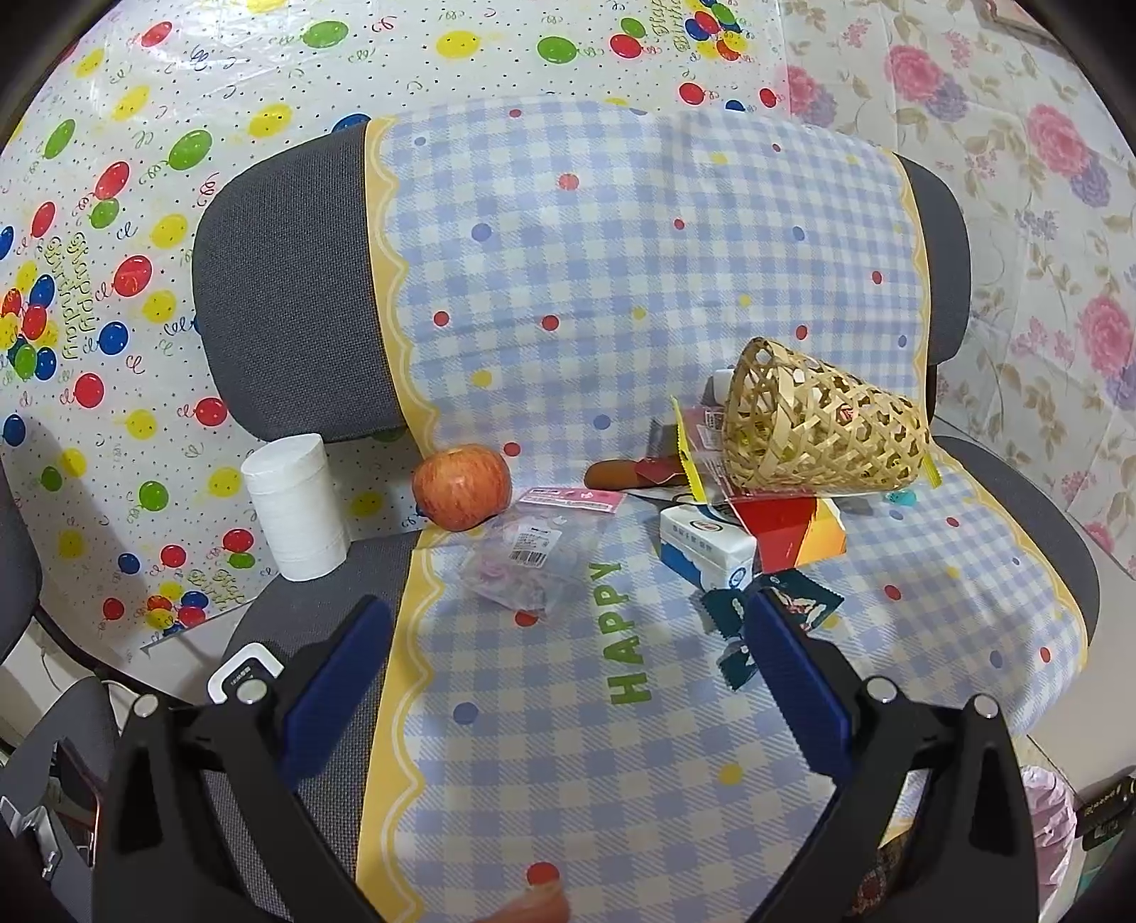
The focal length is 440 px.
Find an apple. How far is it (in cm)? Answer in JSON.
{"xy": [463, 485], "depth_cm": 33.7}
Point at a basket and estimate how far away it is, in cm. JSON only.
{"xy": [806, 424], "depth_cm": 21.4}
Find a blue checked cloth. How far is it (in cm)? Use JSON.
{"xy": [672, 806], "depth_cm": 16.8}
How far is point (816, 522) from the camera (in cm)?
25.1
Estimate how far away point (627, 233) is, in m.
0.30
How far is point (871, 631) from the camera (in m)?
0.22
